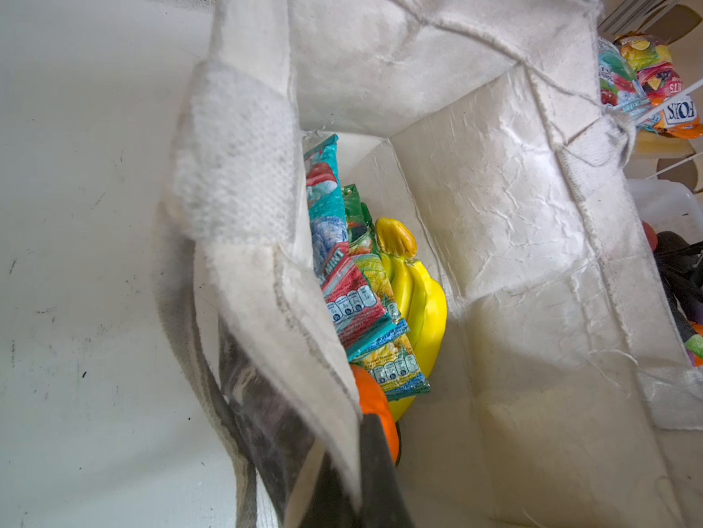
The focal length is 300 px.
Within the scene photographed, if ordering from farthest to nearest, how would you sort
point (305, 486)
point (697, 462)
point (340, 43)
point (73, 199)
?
point (73, 199)
point (697, 462)
point (340, 43)
point (305, 486)

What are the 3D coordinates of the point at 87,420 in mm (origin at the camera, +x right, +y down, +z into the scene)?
(-217, 120, 245)

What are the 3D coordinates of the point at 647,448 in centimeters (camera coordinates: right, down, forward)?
(17.5, 10.1, 16.8)

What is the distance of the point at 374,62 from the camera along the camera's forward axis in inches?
5.75

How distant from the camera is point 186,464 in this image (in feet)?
0.841

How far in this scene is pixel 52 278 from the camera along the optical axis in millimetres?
265

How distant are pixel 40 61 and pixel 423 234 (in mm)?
436

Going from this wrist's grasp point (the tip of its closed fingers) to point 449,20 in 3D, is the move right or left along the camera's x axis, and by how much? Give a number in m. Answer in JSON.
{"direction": "right", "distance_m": 0.040}

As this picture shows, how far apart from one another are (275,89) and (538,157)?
0.179m

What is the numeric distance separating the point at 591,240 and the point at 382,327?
0.159m

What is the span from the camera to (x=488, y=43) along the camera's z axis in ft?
0.459

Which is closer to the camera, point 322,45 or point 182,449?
point 322,45

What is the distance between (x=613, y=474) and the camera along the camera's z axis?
0.575 ft

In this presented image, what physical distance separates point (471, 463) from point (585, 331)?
13.8cm

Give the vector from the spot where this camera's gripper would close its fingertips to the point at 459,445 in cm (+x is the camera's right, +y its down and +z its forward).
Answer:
(9.5, 10.0, 16.5)

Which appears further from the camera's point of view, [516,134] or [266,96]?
[516,134]

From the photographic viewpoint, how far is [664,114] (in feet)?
1.212

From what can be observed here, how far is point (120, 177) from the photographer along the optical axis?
30.9cm

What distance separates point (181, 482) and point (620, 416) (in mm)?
333

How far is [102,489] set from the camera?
23.6 cm

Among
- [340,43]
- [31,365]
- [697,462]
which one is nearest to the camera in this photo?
[340,43]

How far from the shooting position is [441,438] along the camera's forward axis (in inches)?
10.51

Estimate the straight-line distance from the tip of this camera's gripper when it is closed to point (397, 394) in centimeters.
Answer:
13.3

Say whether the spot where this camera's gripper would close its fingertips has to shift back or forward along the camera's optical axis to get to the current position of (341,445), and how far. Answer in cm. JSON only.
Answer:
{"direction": "back", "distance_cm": 2.5}

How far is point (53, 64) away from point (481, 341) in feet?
1.694

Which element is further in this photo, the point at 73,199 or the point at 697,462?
the point at 73,199

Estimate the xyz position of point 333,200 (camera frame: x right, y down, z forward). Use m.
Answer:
(-0.011, -0.038, 0.188)
